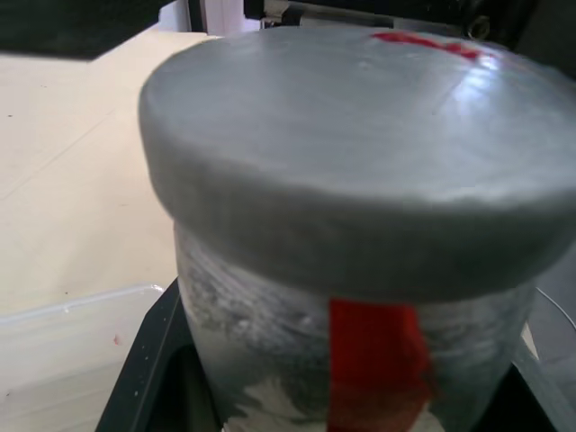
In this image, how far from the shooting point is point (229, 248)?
0.064 meters

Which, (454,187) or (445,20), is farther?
(445,20)

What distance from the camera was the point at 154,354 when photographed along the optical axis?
0.206ft

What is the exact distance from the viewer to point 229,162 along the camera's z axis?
2.51 inches

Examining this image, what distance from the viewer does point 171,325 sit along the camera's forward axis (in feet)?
0.224

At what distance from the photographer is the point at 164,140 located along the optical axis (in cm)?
7.4

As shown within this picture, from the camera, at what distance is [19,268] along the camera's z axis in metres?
0.228

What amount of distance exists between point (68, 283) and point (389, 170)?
9.00 inches

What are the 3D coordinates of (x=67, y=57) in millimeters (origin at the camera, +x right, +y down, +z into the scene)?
(-44, -32, 70)

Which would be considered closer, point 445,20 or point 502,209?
point 502,209

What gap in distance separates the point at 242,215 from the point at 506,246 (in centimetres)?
4.8

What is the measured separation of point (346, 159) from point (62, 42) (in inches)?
2.26

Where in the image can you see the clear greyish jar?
(270, 342)

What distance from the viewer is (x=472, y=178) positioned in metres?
0.063

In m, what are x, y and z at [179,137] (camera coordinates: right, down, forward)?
(-0.022, -0.016, 0.071)

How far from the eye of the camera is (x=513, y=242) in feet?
0.212
